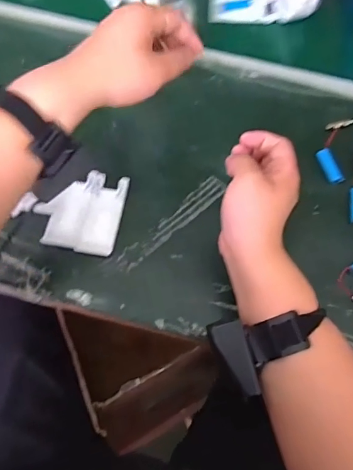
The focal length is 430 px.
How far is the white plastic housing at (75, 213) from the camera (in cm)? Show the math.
Edges: (35, 204), (120, 225)
Actual span ≈ 10.4 cm
Apparent span = √((120 - 35)² + (225 - 204)²) = 88 px
Distance from the camera = focal length · actual span / apparent span = 430 · 10.4 / 88 = 50.8 cm
